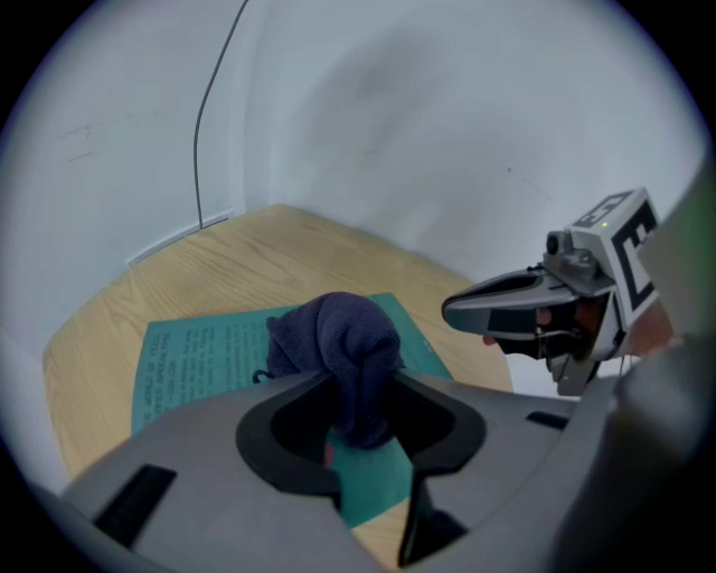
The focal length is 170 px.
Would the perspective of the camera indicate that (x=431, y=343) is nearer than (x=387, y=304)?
No

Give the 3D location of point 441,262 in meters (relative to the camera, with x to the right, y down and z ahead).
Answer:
(0.216, -0.062, 0.406)

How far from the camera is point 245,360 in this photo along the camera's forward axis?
104 millimetres

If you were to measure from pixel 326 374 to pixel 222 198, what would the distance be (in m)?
0.555

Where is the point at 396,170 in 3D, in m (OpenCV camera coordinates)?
(0.087, -0.256, 0.325)

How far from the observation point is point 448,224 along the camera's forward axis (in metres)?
0.351

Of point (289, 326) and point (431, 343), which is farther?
point (431, 343)

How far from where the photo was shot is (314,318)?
106 millimetres

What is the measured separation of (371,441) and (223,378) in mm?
108

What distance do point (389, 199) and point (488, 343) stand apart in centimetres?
34.9

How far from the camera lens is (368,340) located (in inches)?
3.56

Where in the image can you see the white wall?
[448, 124]

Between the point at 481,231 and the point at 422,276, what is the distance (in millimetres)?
188

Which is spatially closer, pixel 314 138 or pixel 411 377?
pixel 411 377

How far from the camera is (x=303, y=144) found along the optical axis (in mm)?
347

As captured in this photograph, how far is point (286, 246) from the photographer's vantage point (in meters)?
0.286

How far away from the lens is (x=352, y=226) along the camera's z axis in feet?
1.427

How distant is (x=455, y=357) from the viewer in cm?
20.0
